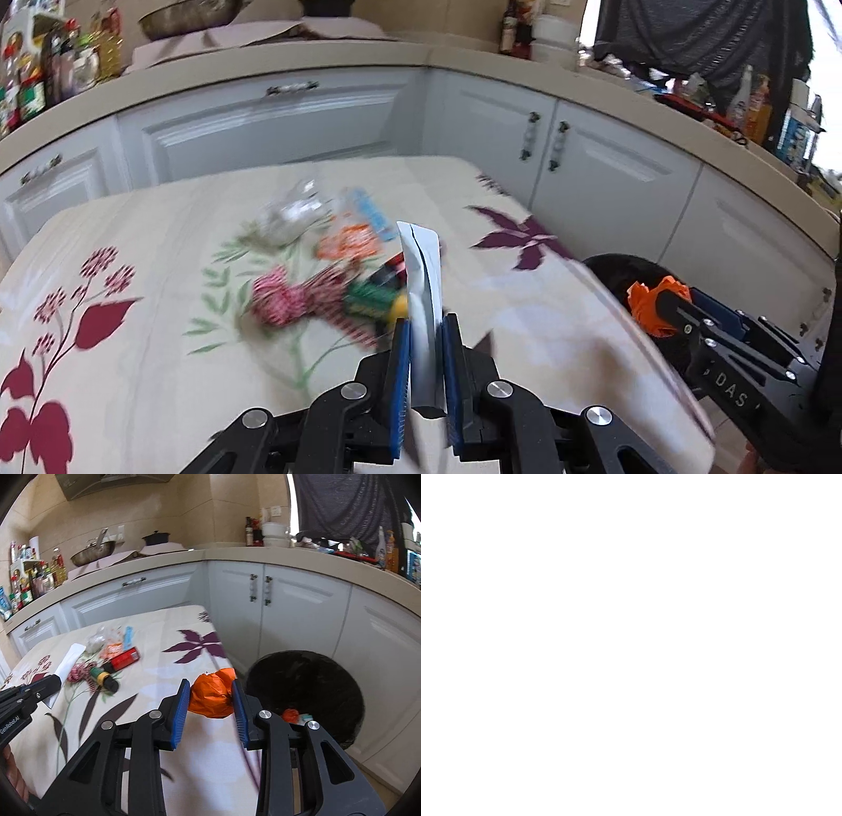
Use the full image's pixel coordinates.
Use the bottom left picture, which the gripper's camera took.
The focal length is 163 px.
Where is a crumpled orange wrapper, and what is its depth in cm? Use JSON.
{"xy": [214, 695], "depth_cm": 11.0}
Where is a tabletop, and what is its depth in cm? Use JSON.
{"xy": [163, 631], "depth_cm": 35.2}
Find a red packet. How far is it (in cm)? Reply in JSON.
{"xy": [125, 659], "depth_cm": 24.6}
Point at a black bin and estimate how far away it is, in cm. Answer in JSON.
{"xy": [308, 681], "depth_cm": 37.2}
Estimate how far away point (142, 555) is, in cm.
66.9
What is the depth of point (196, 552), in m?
0.764
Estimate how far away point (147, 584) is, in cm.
71.9
